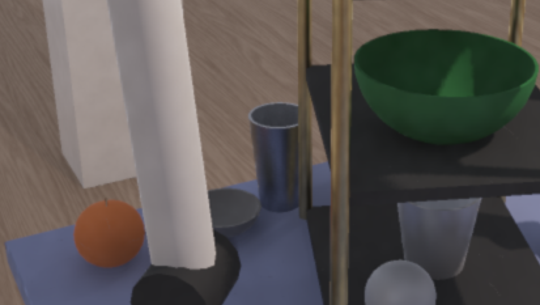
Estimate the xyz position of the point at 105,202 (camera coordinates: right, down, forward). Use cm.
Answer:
(-17.0, 5.1, 99.1)

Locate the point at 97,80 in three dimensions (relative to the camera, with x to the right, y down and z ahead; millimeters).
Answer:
(-449, -189, 2488)

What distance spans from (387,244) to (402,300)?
176mm

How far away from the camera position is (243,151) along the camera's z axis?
2790 mm

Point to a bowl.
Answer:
[445,75]

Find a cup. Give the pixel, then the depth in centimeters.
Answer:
(276, 155), 105.9 centimeters

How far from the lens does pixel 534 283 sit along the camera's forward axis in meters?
0.941

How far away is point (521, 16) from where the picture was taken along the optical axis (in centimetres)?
98.9

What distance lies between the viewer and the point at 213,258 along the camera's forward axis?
76.3cm

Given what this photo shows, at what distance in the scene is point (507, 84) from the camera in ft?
2.852

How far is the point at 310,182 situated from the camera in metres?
1.067

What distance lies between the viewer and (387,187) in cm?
76.7

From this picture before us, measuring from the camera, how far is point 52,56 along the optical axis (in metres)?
2.618
